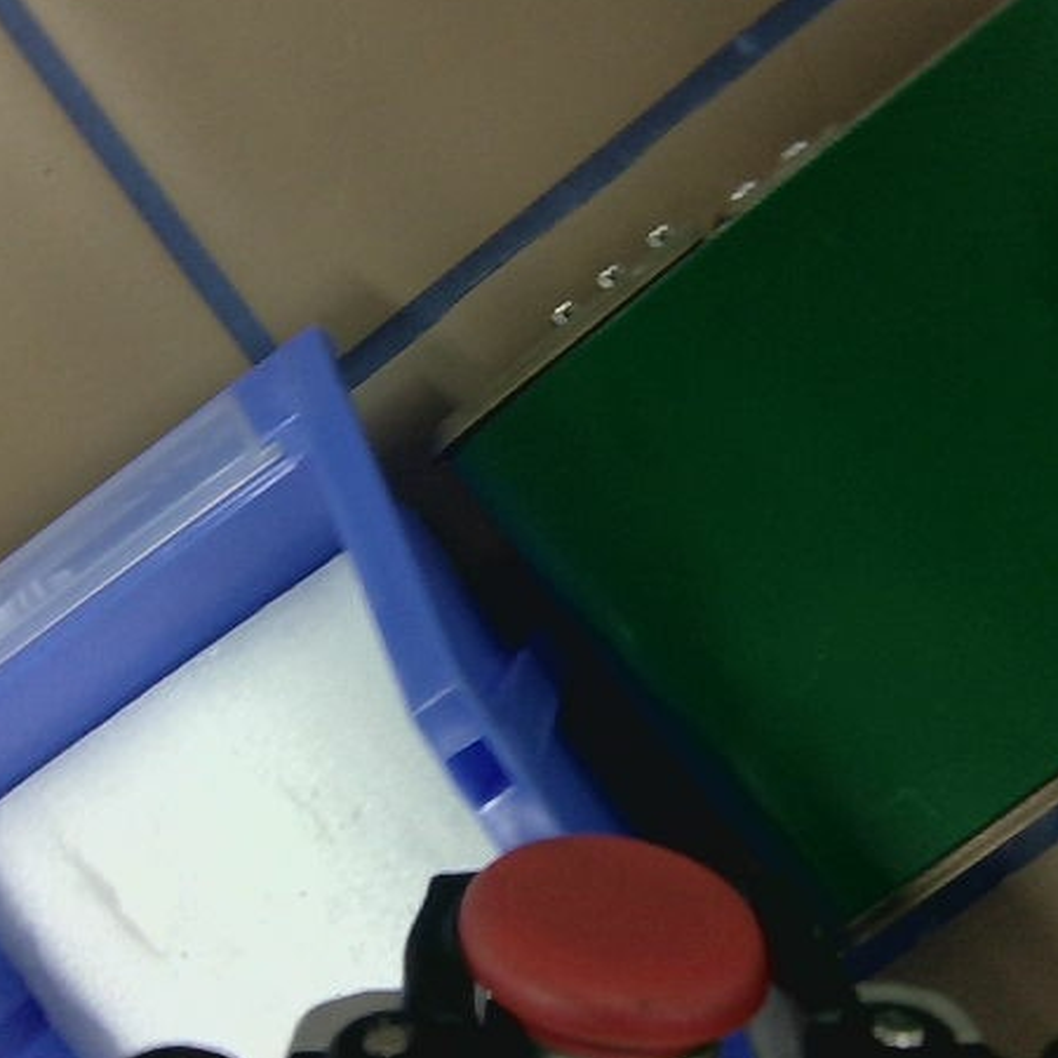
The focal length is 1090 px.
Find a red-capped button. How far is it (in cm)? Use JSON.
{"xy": [614, 946], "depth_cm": 12.9}
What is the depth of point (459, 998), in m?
0.125
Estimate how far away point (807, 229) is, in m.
0.248
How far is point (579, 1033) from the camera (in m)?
0.118
